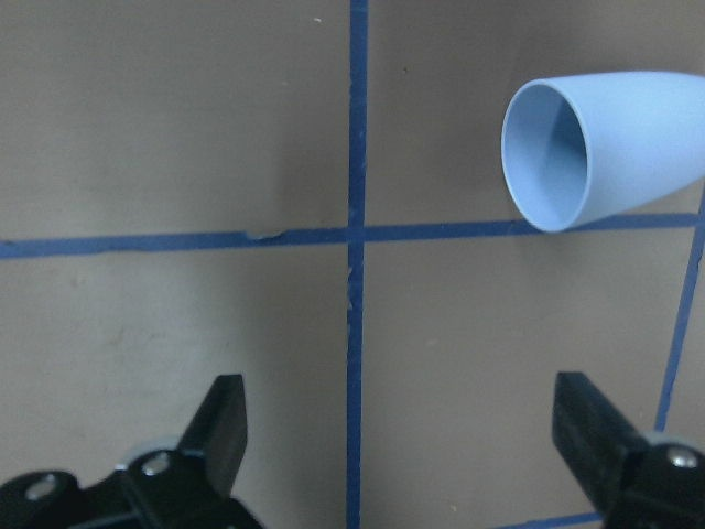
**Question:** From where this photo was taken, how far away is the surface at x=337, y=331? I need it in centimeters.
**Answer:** Depth: 31.7 centimeters.

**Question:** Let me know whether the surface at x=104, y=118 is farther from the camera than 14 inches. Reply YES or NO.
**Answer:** NO

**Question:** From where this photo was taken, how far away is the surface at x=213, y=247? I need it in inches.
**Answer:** It's roughly 11.4 inches from the lens.

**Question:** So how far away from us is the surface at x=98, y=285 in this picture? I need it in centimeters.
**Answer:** About 28.3 centimeters from the camera.

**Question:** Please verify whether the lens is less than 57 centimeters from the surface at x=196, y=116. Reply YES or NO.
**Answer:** YES

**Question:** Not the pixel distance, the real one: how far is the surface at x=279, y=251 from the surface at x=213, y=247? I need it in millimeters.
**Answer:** About 37 millimeters apart.

